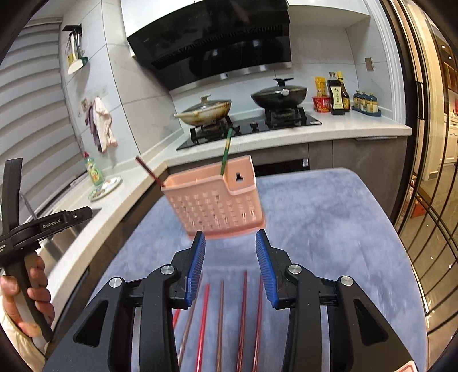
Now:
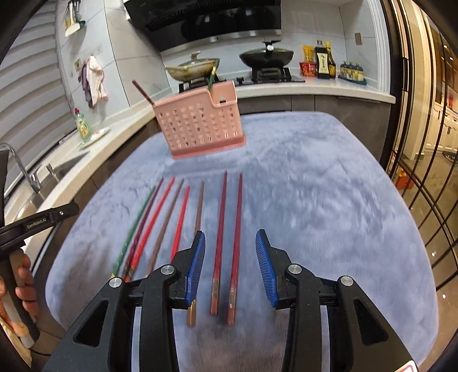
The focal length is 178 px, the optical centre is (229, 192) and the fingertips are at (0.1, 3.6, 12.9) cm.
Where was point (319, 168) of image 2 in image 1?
[341, 264]
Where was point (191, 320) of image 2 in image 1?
out of view
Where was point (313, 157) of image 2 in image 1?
[336, 248]
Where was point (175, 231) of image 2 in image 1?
[199, 333]
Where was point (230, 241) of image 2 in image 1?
[252, 350]
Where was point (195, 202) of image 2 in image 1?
[215, 304]
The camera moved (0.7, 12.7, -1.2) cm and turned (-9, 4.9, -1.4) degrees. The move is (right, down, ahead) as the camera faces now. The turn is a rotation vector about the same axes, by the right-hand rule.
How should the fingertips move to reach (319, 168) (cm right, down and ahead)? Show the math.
Match in image 1: (341, 264)
Lens distortion: too large to triangulate
Depth by eye ≈ 28.3 cm
Right of the camera ≈ 15.7 cm
Down from the camera ≈ -4.2 cm
From the fingertips = (right, down, depth) - fingertips = (15.7, -4.2, 28.3) - (0.1, 3.6, 12.9) = (15.6, -7.8, 15.4) cm
Between the fingers? no
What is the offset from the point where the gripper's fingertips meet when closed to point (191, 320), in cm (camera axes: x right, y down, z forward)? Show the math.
Match in image 1: out of view, so can't triangulate
Depth by eye ≈ 14.4 cm
Right of the camera ≈ -4.0 cm
Down from the camera ≈ 13.1 cm
From the fingertips = (right, down, depth) - fingertips = (-4.0, 13.1, 14.4) - (0.1, 3.6, 12.9) = (-4.1, 9.5, 1.5) cm
Between the fingers? no
